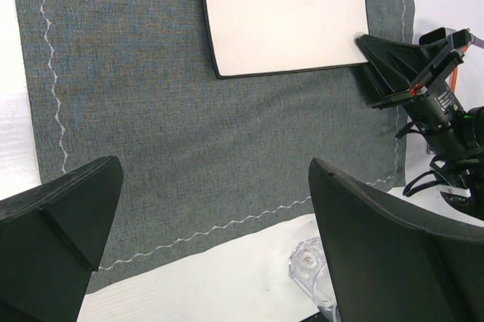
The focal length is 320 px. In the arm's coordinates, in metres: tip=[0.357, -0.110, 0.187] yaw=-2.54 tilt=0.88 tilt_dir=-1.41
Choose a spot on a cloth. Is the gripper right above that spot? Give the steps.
Cloth: pixel (215, 153)
Spot straight below the gripper: (136, 125)
Error right in the picture ≈ 0.083 m
Error up in the picture ≈ -0.035 m
Picture right, in the arm's axes = (cos(yaw), sin(yaw)) = (cos(-2.54), sin(-2.54)) = (-0.824, -0.566)
Picture up, in the arm's axes = (-sin(yaw), cos(yaw)) = (0.566, -0.824)
Move = error right × picture right + error up × picture up = 0.083 × (-0.824, -0.566) + (-0.035) × (0.566, -0.824) = (-0.088, -0.018) m
Target = tip + move = (0.357, -0.110) + (-0.088, -0.018) = (0.269, -0.128) m
Distance to move = √((-0.088)² + (-0.018)²) = 0.090 m
Lined up (within 0.02 m)? 0.090 ≥ 0.02, so no
